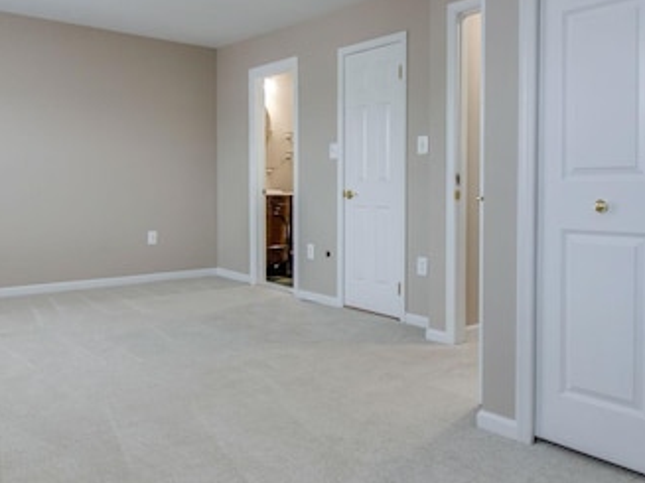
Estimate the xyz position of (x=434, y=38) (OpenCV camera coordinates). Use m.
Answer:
(0.71, -1.30, 3.79)

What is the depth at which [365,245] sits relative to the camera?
4604 millimetres

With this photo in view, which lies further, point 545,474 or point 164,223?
point 164,223

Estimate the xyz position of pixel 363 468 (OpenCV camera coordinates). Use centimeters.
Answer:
(14, 77, 206)

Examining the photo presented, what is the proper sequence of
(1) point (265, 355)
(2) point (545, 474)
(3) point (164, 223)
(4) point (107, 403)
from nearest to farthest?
1. (2) point (545, 474)
2. (4) point (107, 403)
3. (1) point (265, 355)
4. (3) point (164, 223)

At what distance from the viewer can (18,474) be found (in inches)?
78.5

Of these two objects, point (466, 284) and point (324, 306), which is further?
point (324, 306)

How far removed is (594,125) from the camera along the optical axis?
2059mm

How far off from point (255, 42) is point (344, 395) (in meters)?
3.95

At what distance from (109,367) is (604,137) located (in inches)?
101

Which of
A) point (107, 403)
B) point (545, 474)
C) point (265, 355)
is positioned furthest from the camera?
point (265, 355)

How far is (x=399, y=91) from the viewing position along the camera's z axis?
4.26 metres

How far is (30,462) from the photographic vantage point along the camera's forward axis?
6.83 feet

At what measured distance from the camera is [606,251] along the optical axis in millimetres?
2062

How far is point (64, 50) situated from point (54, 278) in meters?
2.03

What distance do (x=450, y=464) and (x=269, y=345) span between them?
1.69 metres

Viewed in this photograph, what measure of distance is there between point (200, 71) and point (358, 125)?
230 cm

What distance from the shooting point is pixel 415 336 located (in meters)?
3.91

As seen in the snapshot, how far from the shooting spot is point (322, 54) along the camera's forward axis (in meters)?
4.90

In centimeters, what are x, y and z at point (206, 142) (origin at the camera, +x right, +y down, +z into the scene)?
(-122, -104, 621)

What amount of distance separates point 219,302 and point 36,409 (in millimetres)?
2369

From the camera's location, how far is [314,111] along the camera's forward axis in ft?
16.4
